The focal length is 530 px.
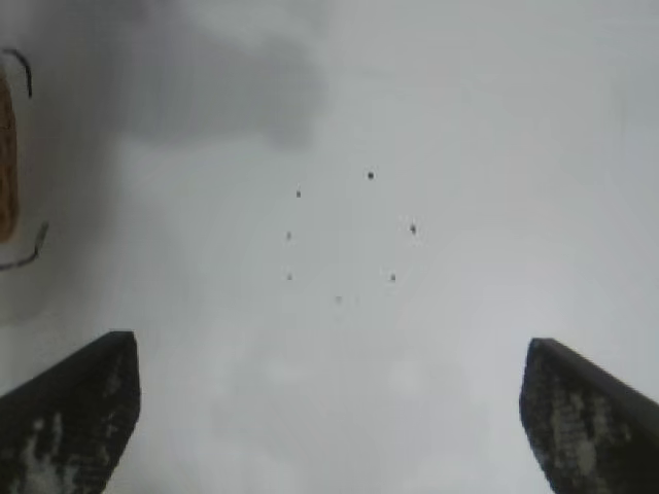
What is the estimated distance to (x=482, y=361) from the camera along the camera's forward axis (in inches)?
12.55

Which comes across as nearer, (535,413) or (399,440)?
(535,413)

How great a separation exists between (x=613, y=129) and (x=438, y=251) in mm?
122

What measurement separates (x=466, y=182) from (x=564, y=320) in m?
0.10

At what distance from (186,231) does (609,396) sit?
10.05 inches

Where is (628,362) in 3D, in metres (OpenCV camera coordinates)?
(0.177, 0.076, 0.319)

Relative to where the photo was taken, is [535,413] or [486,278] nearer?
[535,413]

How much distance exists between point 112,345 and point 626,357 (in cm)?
30.9

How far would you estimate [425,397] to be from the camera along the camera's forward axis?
0.33 metres

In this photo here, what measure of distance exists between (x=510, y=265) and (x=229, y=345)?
17.4cm

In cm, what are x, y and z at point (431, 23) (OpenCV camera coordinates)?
(5.6, -12.1, 30.2)

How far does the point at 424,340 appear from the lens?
1.049ft

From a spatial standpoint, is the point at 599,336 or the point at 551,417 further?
the point at 599,336

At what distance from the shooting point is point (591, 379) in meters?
0.10

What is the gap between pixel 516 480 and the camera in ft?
1.08

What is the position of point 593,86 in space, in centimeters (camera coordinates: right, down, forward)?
(15.0, -8.5, 30.6)

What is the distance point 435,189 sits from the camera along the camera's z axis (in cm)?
31.0

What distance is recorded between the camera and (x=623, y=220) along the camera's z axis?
31.3 centimetres

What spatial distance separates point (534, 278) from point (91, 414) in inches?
10.72

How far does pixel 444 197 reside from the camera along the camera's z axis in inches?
12.23

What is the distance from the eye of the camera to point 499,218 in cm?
31.3
